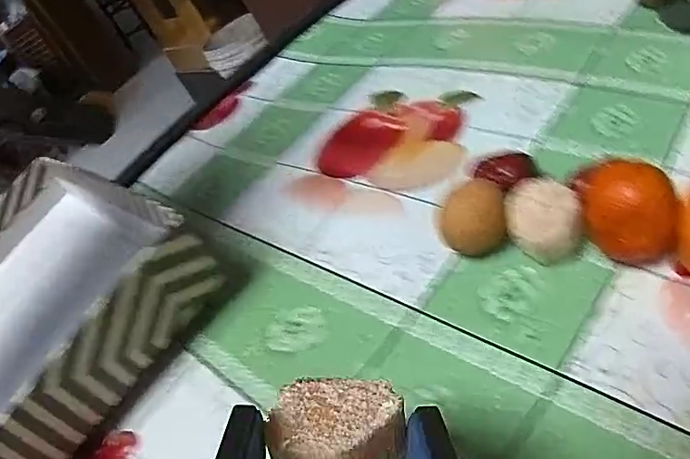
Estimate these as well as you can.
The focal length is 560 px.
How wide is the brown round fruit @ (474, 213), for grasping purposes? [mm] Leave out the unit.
24

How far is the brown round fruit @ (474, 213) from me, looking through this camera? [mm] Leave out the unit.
187

